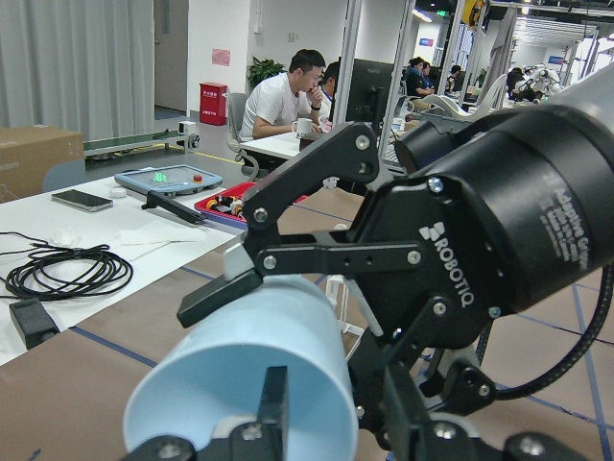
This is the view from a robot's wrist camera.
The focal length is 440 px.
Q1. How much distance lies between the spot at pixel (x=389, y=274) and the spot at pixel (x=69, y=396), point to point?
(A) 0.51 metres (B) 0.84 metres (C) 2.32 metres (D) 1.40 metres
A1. A

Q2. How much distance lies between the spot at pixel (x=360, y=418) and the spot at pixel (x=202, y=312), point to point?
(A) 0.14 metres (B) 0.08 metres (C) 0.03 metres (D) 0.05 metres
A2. B

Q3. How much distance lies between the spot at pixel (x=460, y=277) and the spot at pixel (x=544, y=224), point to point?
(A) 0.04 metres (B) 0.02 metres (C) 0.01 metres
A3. A

